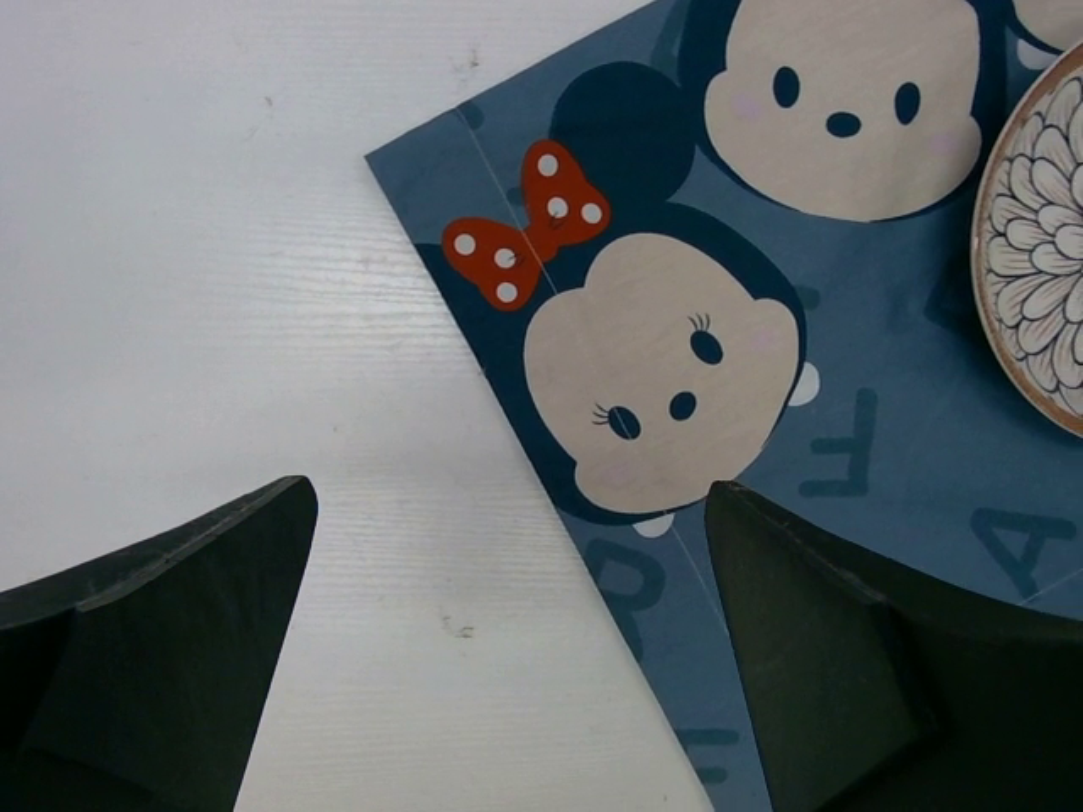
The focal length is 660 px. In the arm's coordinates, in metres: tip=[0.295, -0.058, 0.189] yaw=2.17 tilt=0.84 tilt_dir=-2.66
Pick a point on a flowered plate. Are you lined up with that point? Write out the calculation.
Flowered plate: pixel (1028, 219)
Where the gripper would land if lowered vertically: (477, 431)
Offset right in the image ≈ 0.272 m
Offset up in the image ≈ 0.107 m
Image right, in the arm's axes = (cos(yaw), sin(yaw)) = (cos(2.17), sin(2.17)) = (-0.564, 0.826)
Image up, in the arm's axes = (-sin(yaw), cos(yaw)) = (-0.826, -0.564)
Move = offset right · image right + offset up · image up = 0.272 · (-0.564, 0.826) + 0.107 · (-0.826, -0.564) = (-0.242, 0.164) m
New position = tip + move = (0.295, -0.058) + (-0.242, 0.164) = (0.053, 0.106) m
Length of the move = √((-0.242)² + 0.164²) = 0.292 m
Lined up (within 0.02 m)? 0.292 ≥ 0.02, so no
